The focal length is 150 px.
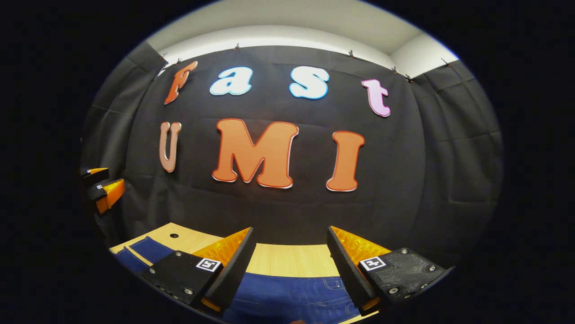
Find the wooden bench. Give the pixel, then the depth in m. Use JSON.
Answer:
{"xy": [287, 260], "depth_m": 0.519}

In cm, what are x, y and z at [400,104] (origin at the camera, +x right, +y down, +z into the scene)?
(72.9, -45.3, 63.4)

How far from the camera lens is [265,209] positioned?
624 mm

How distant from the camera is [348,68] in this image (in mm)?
605

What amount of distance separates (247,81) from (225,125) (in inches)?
10.87

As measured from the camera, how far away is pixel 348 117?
2.027 ft

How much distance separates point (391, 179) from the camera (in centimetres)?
64.1

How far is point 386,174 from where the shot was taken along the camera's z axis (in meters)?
0.641

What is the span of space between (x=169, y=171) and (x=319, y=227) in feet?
2.814

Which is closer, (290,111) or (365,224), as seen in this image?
(290,111)

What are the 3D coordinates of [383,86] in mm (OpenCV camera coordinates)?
(609, -573, 632)

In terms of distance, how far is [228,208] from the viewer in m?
0.619

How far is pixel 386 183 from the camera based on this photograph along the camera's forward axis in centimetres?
64.2

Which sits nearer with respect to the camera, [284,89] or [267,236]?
[284,89]

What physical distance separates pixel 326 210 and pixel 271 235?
0.310 meters

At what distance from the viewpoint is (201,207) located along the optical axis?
0.617 m

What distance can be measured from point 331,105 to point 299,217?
0.616 meters
